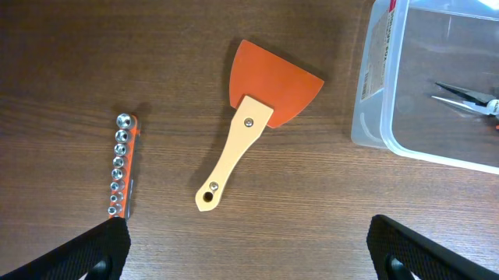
Operator: Need the left-right offset of the orange scraper at (265, 101) wrt the fingertips. (in centimetres)
Robot: 1.6 cm to the right
Operator: how far do the fingers have to go forward to get to the orange scraper at (265, 101)
(in centimetres)
Robot: 18.7 cm
